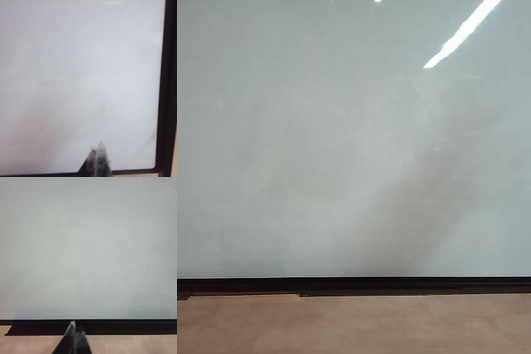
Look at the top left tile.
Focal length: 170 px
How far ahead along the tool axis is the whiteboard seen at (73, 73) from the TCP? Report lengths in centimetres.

21.3 centimetres along the approach axis.

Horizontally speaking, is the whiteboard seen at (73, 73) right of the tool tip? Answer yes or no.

no

